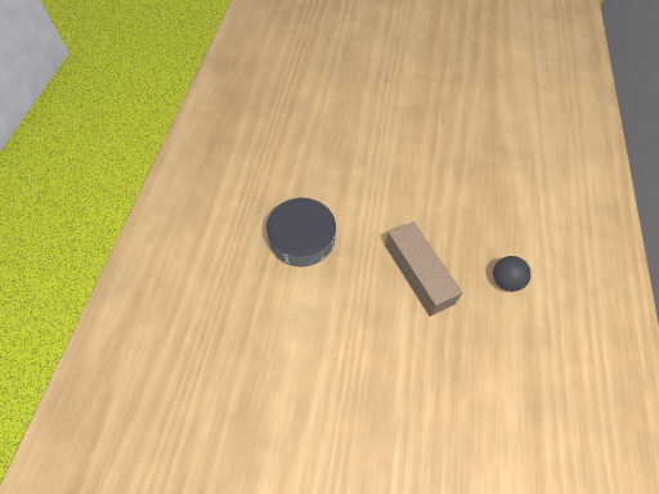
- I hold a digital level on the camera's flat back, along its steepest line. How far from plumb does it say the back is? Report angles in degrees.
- About 60 degrees
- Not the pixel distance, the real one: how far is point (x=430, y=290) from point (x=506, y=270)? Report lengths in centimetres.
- About 9.3 cm
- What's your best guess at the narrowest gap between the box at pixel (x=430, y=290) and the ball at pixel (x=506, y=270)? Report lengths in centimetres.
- About 5.2 cm
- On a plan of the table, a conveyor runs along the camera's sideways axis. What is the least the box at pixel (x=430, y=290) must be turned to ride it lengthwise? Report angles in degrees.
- About 64 degrees
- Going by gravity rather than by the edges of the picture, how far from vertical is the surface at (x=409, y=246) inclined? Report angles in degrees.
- About 90 degrees
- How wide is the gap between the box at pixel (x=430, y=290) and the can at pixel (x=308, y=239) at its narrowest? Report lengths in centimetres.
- About 6.4 cm
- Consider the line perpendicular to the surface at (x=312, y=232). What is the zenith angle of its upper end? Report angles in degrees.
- About 0 degrees
